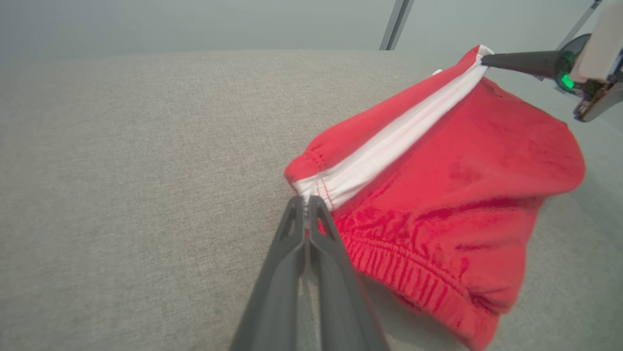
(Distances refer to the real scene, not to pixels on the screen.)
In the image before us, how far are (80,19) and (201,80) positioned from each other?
43.1 centimetres

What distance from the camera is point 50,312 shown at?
97 mm

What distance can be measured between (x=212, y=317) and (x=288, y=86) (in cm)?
22.1

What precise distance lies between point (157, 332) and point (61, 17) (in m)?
0.622

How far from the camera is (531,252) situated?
17.7 centimetres

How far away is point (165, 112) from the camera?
0.198 metres

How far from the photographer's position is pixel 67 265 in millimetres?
110

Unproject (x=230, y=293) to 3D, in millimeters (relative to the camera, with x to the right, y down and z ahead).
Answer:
(-40, 58, 118)

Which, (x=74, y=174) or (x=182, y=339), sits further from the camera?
(x=74, y=174)

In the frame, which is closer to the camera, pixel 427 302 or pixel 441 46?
pixel 427 302

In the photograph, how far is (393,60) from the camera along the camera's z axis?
38.0 centimetres

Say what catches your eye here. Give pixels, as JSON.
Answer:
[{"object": "red cloth", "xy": [457, 204]}]

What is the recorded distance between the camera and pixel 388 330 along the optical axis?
0.403 ft

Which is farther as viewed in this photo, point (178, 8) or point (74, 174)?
point (178, 8)

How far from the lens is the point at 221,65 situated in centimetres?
27.8

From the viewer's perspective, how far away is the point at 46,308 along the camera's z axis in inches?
3.85

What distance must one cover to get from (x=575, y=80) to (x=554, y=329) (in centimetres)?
19.9

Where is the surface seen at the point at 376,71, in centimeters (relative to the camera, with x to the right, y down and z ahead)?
(8.8, -14.0, 33.8)
